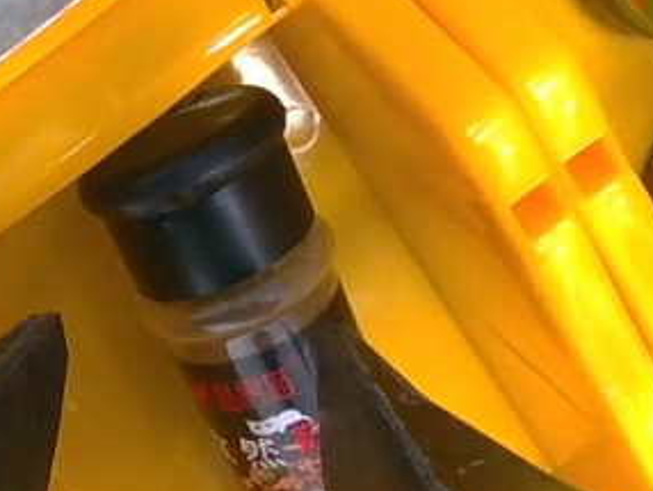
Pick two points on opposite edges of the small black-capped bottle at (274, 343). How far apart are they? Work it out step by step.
Actual span ~ 3.5 cm
Edges: (190, 387), (348, 305)
Apparent span = sqrt((348 - 190)**2 + (387 - 305)**2) = 178 px
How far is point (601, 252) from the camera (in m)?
0.125
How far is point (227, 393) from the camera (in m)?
0.171
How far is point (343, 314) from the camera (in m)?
0.174
